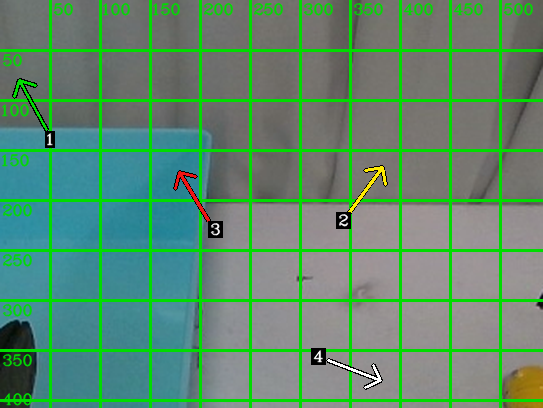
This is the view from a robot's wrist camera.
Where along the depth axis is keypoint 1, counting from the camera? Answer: 51.1cm
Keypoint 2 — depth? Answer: 58.8cm
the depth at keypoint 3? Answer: 51.7cm
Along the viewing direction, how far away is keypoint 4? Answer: 44.4cm
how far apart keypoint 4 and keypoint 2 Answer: 20.8cm
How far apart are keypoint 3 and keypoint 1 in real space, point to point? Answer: 14.6cm
